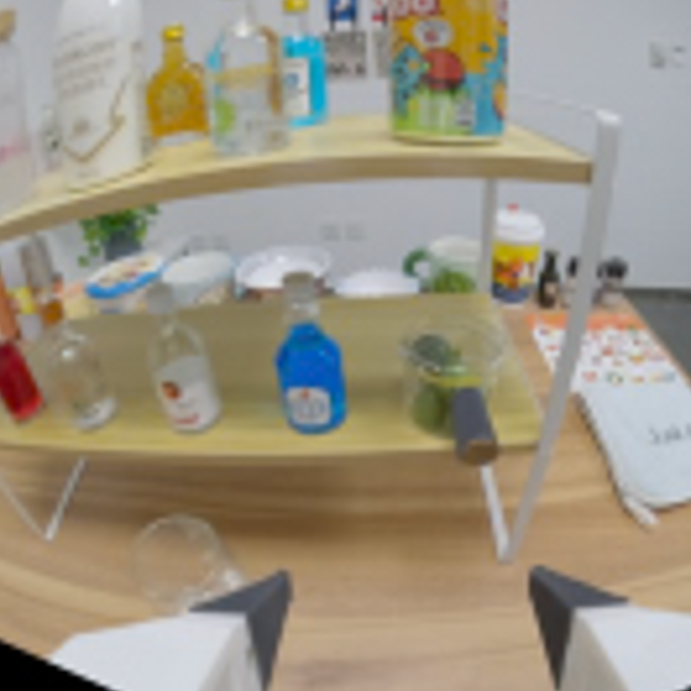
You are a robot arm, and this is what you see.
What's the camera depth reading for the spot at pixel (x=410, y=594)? 33.7 centimetres
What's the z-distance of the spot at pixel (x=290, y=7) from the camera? 23.9 centimetres
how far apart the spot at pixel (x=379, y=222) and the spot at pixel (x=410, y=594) 189.5 centimetres
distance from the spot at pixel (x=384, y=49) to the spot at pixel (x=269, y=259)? 143.0 centimetres
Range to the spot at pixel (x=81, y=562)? 36.9 centimetres
